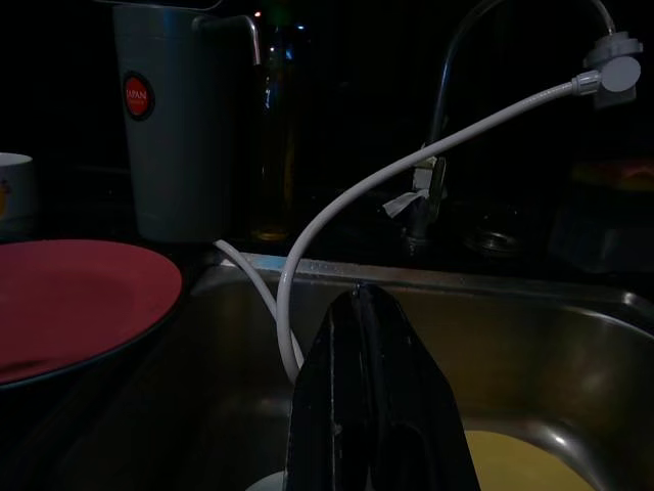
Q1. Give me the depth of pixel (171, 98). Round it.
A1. 41cm

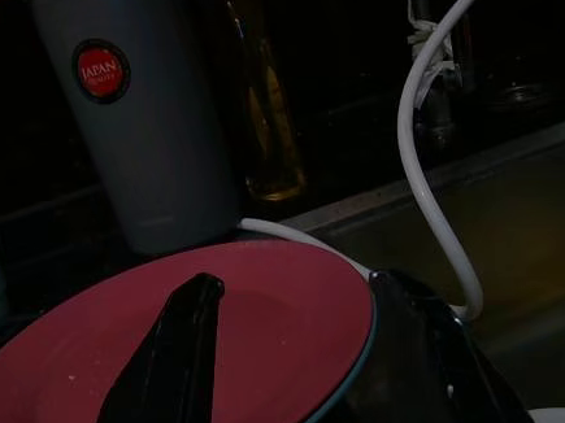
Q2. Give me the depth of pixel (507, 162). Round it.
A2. 54cm

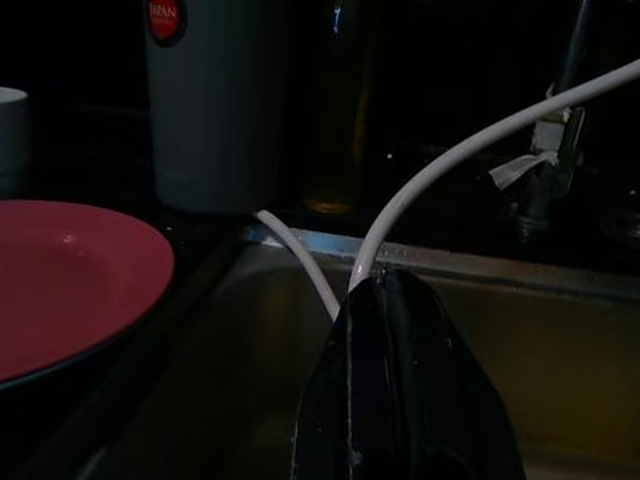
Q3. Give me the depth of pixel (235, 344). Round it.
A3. 43cm

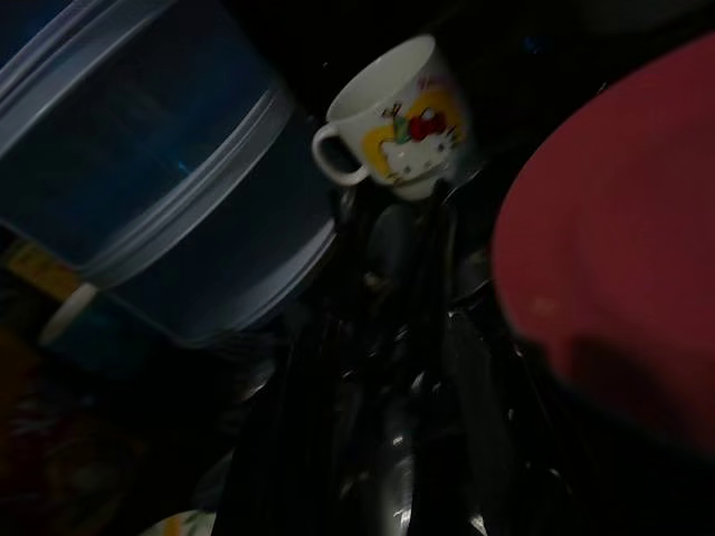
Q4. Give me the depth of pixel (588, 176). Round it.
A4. 22cm

